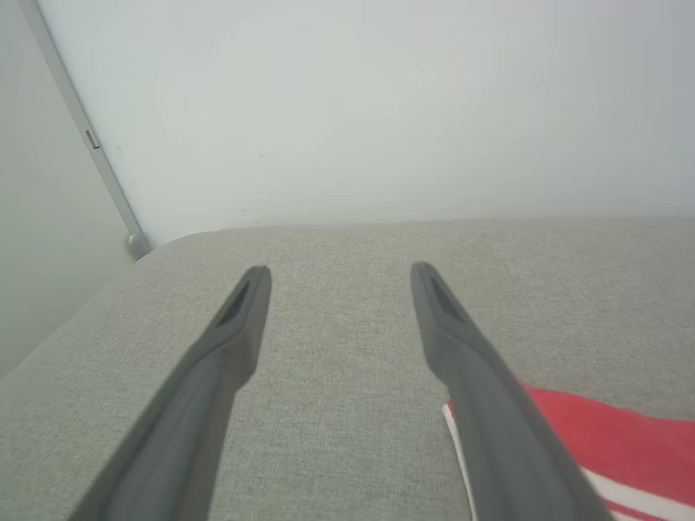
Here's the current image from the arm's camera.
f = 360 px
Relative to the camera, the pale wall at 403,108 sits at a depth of 0.56 metres.
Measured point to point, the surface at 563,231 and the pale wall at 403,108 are 0.32 metres apart.
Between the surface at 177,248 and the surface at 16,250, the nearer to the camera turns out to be the surface at 177,248.
